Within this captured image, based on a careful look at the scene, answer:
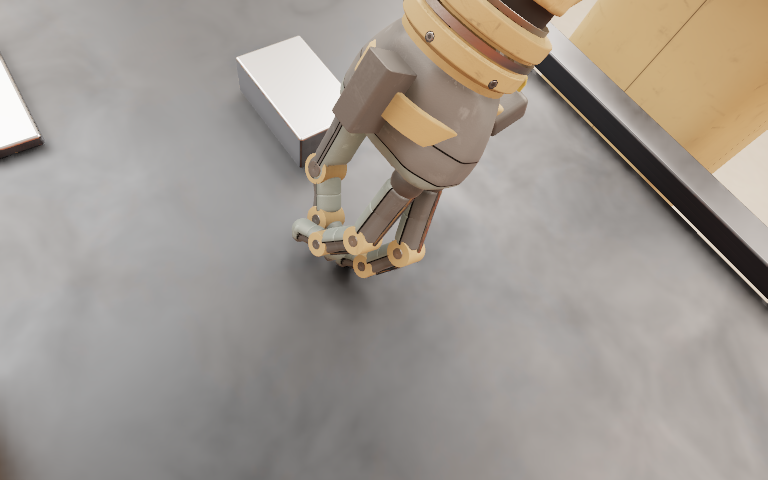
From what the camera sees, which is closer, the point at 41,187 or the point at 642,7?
the point at 41,187

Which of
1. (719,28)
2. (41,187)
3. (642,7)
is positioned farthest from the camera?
(642,7)

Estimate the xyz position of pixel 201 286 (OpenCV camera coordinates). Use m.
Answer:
(-0.103, 0.026, 0.259)

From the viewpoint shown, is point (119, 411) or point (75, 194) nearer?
point (119, 411)

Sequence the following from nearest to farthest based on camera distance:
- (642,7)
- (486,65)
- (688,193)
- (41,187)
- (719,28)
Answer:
(486,65) < (41,187) < (688,193) < (719,28) < (642,7)

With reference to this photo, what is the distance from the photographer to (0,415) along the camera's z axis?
216 mm

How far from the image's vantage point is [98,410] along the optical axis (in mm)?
223

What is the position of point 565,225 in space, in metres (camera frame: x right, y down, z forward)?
(0.127, -0.010, 0.322)

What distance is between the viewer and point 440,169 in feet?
0.641

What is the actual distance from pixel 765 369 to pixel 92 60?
49.4 cm

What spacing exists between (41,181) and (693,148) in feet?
1.915

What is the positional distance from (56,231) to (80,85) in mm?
111

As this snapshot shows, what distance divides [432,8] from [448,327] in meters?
0.173

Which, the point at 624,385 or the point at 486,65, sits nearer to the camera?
the point at 486,65

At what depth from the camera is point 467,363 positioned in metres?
0.265

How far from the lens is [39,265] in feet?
0.819

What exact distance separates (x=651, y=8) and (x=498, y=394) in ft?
1.413

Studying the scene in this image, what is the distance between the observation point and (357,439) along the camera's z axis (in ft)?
0.777

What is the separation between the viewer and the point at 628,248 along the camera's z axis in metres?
0.322

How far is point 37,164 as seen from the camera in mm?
276

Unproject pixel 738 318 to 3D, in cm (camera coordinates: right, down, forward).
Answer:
(24.0, 5.3, 31.0)

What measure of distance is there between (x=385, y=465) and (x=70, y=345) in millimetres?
172

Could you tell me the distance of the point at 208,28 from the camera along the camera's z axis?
0.350m
